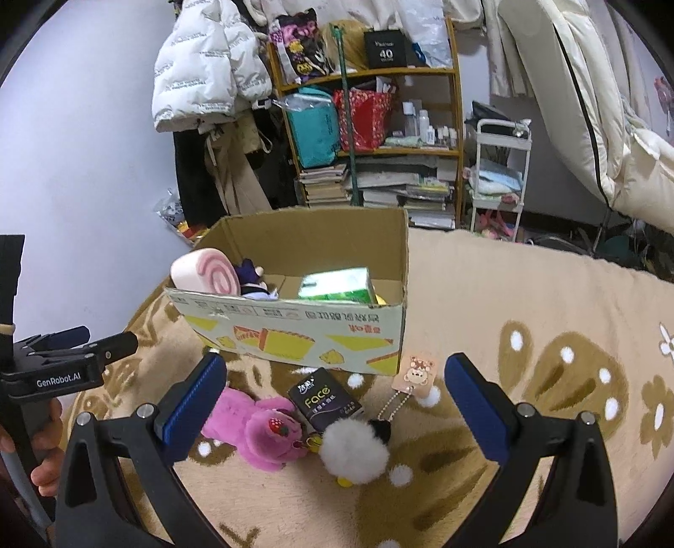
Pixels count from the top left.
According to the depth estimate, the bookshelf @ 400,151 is 34.8in from the camera.
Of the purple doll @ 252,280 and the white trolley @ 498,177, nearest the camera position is the purple doll.
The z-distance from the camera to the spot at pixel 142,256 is 38.2in.
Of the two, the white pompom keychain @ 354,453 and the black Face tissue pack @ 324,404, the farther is the black Face tissue pack.
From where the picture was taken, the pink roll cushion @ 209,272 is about 9.5in away.
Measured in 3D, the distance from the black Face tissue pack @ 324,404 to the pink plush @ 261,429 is 2.4in.
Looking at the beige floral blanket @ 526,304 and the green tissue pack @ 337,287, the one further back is the beige floral blanket.
